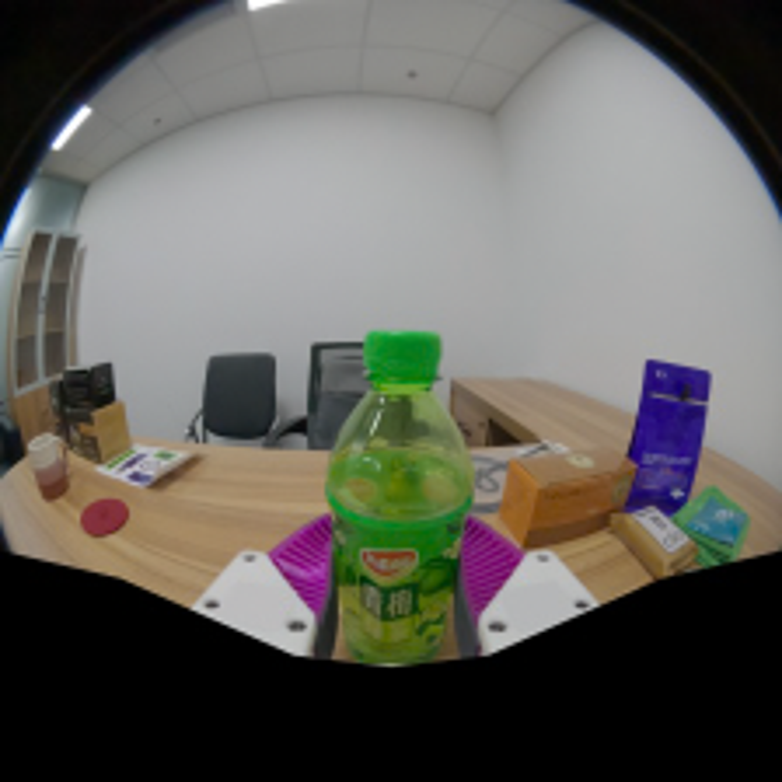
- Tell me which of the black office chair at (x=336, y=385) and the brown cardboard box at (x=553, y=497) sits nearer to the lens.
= brown cardboard box
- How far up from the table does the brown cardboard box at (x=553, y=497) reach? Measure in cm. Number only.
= 7.6
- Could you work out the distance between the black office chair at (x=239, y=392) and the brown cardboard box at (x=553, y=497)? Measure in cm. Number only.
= 131.7
